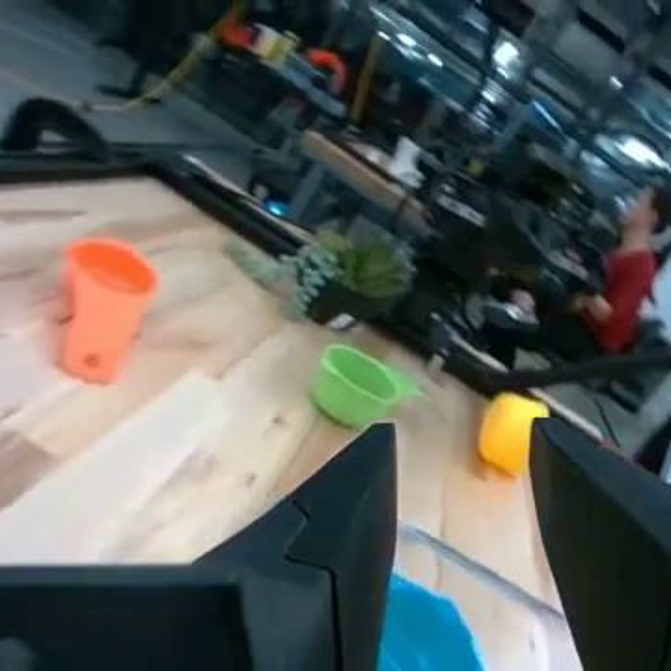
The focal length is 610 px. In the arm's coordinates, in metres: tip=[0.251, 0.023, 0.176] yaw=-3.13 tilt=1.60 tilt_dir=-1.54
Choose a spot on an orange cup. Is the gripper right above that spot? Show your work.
Orange cup: at (99, 301)
Spot straight below the gripper: below the image
Gap right in the image ≈ -0.152 m
Gap up in the image ≈ 0.288 m
Image right, in the arm's axes = (cos(yaw), sin(yaw)) = (cos(-3.13), sin(-3.13)) = (-1.000, -0.012)
Image up, in the arm's axes = (-sin(yaw), cos(yaw)) = (0.012, -1.000)
Move = gap right · image right + gap up · image up = -0.152 · (-1.000, -0.012) + 0.288 · (0.012, -1.000) = (0.155, -0.286) m
Goal = tip + move = (0.251, 0.023) + (0.155, -0.286) = (0.406, -0.263) m
Length of the move = √(0.155² + (-0.286)²) = 0.325 m
Lined up (within 0.02 m)? 0.325 ≥ 0.02, so no
